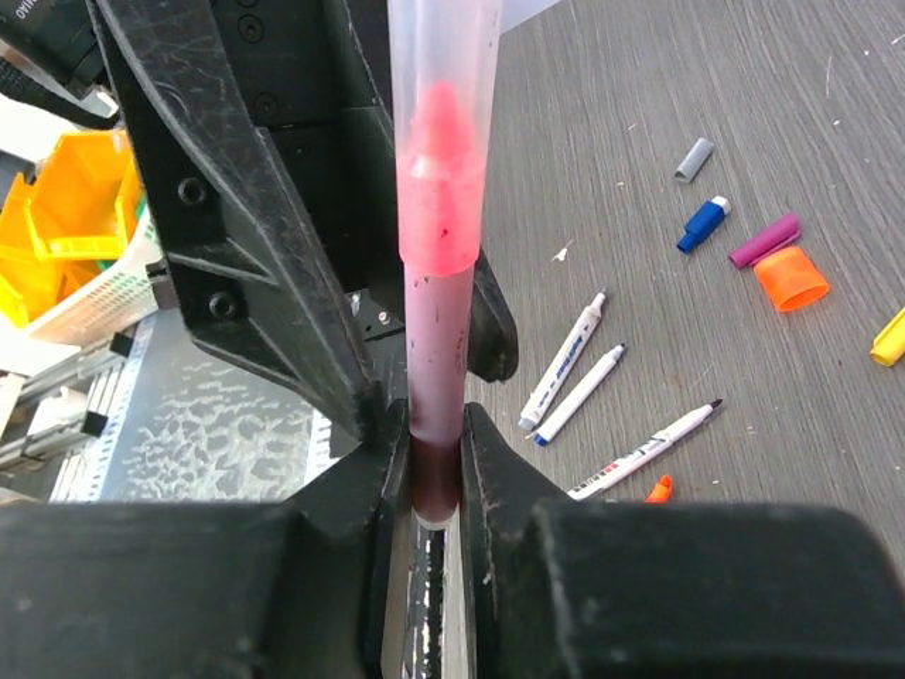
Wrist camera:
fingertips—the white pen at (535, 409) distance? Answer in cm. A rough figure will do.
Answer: 23
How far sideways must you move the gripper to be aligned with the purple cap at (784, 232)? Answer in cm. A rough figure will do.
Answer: right by 20
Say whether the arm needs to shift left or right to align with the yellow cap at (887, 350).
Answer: right
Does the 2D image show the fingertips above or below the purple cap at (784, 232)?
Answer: below
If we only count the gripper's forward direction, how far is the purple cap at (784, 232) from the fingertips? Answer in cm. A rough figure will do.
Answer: 18
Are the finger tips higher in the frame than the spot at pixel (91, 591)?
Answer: yes
